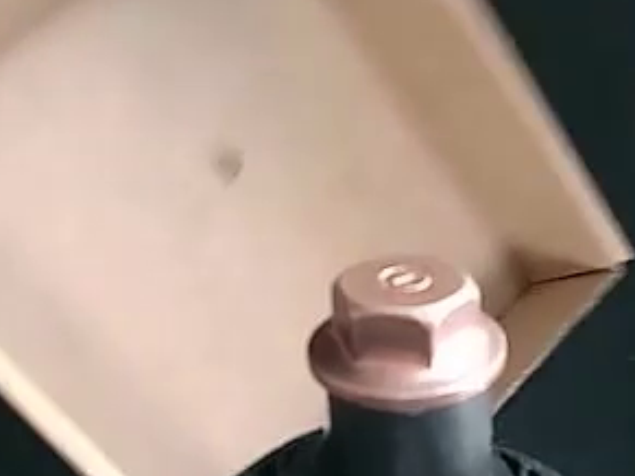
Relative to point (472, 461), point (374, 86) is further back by 22.0 cm.
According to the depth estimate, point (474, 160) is 33.1 cm from the camera.
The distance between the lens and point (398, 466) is 11.1 cm.
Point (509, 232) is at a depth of 34.3 cm.
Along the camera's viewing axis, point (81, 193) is 29.0 cm out.
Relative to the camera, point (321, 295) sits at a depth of 31.9 cm.
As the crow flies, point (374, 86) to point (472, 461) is 23.3 cm.
